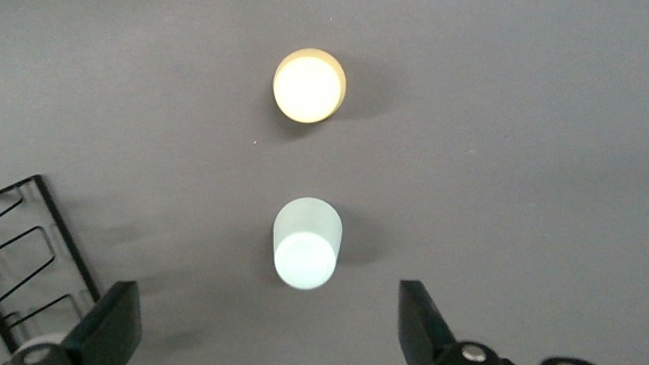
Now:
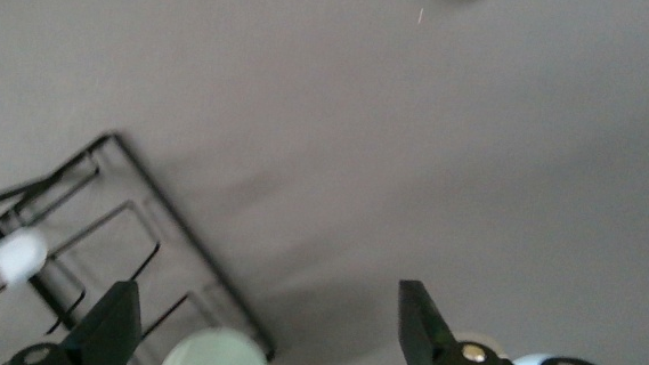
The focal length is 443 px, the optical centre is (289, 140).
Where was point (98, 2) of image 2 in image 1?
[41, 87]
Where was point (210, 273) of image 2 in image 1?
[85, 282]
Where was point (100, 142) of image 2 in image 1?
[27, 180]
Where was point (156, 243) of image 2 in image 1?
[53, 255]
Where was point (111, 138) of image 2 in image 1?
[33, 179]
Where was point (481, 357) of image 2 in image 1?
on the gripper
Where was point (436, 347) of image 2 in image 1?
on the gripper
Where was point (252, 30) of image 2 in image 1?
[140, 129]
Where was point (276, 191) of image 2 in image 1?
[139, 238]
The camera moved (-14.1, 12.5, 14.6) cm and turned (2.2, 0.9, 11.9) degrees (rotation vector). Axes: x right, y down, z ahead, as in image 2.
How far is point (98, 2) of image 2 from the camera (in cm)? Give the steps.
Match in image 1: (41, 87)
Lens distortion: small
Without the rotation = (41, 87) rotated by (-2.2, -0.9, -11.9) degrees = (28, 157)
Shift in y = 157 − 2 = 155 px
Pixels from centre = 157 − 140 = 17 px
Depth = (focal length × move down − pixels from centre × move ahead) ÷ shift = (443 × 12.5 − 17 × 14.6) ÷ 155 = (5537.5 − 248.2) ÷ 155 = 5289.3 ÷ 155 = 34.1 cm
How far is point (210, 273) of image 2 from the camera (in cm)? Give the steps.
Match in image 1: (85, 282)
Lens distortion: small
Without the rotation = (85, 282) rotated by (-2.2, -0.9, -11.9) degrees = (110, 343)
Shift in x = 110 − 210 = -100 px
Pixels from centre = 110 − 289 = -179 px
Depth = (focal length × move right − pixels from centre × move ahead) ÷ shift = (443 × (-14.1) − (-179) × 14.6) ÷ (-100) = (-6246.3 − (-2613.4)) ÷ (-100) = -3632.9 ÷ (-100) = 36.3 cm
